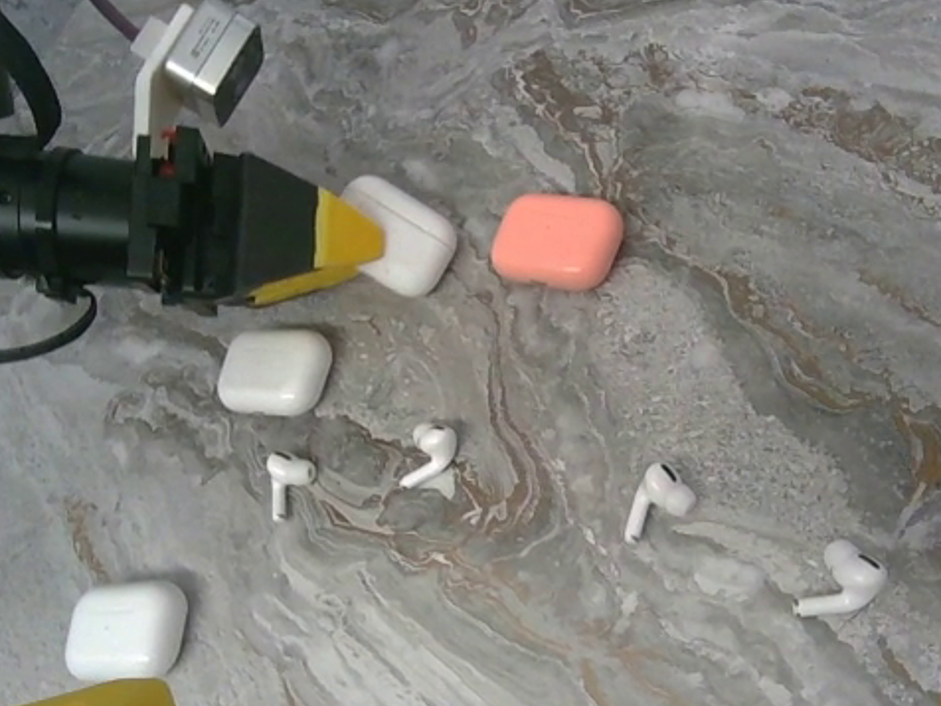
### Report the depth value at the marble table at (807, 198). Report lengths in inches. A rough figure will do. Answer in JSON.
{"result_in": 13}

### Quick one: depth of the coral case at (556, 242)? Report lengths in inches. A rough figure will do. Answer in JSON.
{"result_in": 14}

